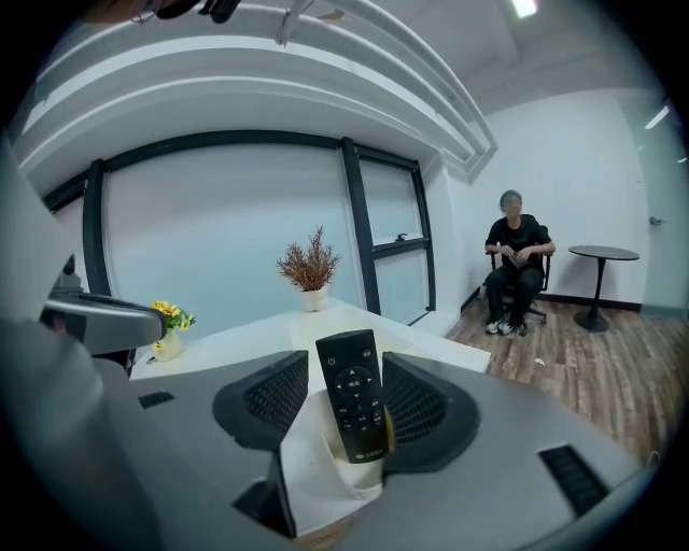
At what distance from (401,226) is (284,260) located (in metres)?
1.109

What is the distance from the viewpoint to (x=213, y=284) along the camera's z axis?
0.757 m

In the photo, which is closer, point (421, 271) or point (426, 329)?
point (426, 329)

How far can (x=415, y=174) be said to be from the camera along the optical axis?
4.946 feet

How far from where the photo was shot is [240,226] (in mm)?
816

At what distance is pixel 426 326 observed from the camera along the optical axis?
1513 millimetres

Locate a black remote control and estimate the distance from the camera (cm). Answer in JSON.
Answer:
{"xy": [352, 389], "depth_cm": 10.5}

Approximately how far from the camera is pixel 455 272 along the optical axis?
4.848ft

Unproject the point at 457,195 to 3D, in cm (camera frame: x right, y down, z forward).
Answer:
(134.5, -93.3, 158.6)

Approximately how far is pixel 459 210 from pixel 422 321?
1.360 m

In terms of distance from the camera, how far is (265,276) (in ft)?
2.980

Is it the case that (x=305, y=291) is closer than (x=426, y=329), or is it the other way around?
(x=305, y=291)

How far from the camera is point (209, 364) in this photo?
30.8 centimetres

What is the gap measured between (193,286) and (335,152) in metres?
1.318

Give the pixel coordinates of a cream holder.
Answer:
[322,476]

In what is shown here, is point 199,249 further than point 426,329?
No

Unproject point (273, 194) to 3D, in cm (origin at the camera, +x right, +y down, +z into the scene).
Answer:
(-42.8, -49.1, 89.6)

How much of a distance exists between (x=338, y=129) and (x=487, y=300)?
2598mm

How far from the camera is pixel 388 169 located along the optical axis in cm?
135.5
